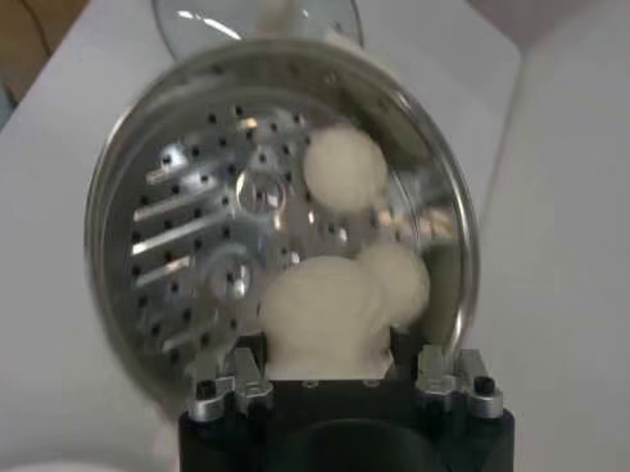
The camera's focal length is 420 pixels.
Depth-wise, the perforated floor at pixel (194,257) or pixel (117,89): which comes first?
the perforated floor at pixel (194,257)
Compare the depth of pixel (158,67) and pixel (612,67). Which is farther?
pixel (612,67)
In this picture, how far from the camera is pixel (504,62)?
29.1 inches
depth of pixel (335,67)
13.4 inches
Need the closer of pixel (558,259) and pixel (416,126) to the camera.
pixel (416,126)
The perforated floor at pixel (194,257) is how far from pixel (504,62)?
26.5 inches
